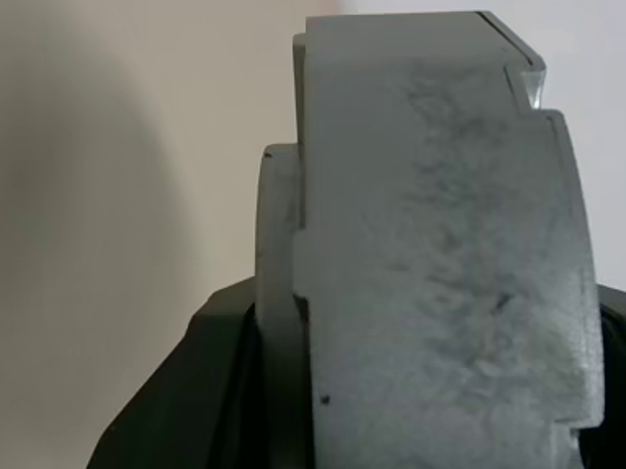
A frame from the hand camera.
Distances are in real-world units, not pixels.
The estimated distance from point x=505, y=263 to point x=376, y=64 is 1 inch.
From the lens, point x=342, y=211 is about 3 inches away.
Relative to the camera, point x=623, y=347 sits at a depth of 3 inches.
Point x=456, y=185 has a depth from the camera of 3 inches.
From the lens, point x=376, y=64 is about 3 inches away.
